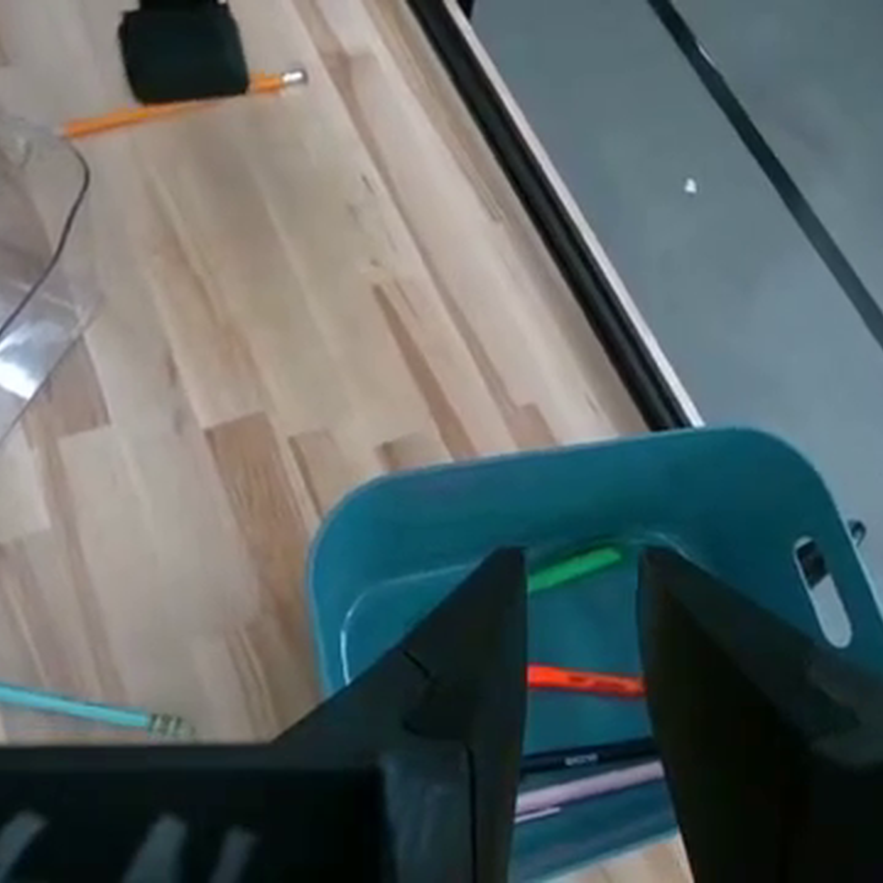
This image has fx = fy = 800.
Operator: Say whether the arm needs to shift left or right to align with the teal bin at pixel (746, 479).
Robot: Right.
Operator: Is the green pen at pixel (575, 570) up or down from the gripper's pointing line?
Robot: Down.
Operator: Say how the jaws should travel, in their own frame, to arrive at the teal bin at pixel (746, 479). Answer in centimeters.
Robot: Right 12.1 centimeters, down 12.3 centimeters, forward 32.4 centimeters.
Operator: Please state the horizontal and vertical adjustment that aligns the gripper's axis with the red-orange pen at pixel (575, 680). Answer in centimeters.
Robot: Right 2.4 centimeters, down 23.7 centimeters.
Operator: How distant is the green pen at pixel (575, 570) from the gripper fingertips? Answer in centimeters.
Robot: 38.5 centimeters.
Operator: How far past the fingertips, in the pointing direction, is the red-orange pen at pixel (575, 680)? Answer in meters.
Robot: 0.292 meters.
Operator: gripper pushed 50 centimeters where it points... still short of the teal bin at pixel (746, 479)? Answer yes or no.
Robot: No.
